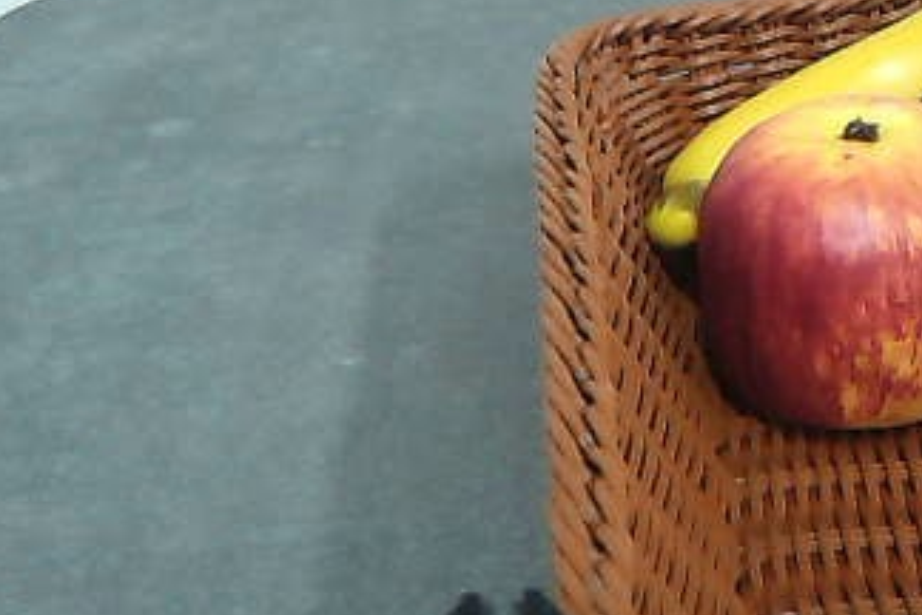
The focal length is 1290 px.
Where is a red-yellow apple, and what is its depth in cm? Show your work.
Pixel: (860, 234)
Edge pixels: (857, 98), (857, 428)
Size in pixels = 428 − 98 = 330 px
Physical size ≈ 7.4 cm
Depth = focal length × physical size / size in pixels = 1290 × 7.4 / 330 = 28.9 cm
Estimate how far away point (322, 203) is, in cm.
45.5
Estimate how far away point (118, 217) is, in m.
0.464
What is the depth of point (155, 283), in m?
0.423
